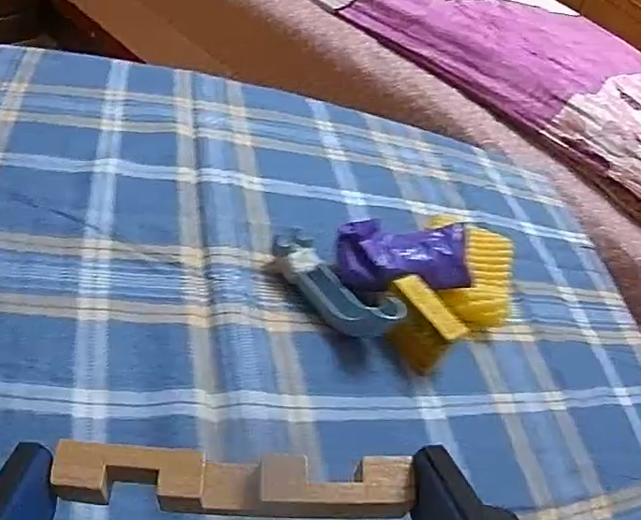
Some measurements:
[INFO] viewer distance to the spot at <603, 363>: 33.7 cm
[INFO] the spot at <623, 204> vs the spot at <296, 306> closest: the spot at <296, 306>
[INFO] the spot at <312, 354> to the spot at <491, 481> straight line: 10.2 cm
[INFO] the spot at <57, 404> depth estimate: 19.4 cm
[INFO] depth to the spot at <491, 481>: 24.0 cm
[INFO] the spot at <321, 139> depth value: 40.7 cm
[INFO] range the spot at <296, 306> to the spot at <623, 204>: 68.7 cm
[INFO] range to the spot at <312, 354>: 25.8 cm
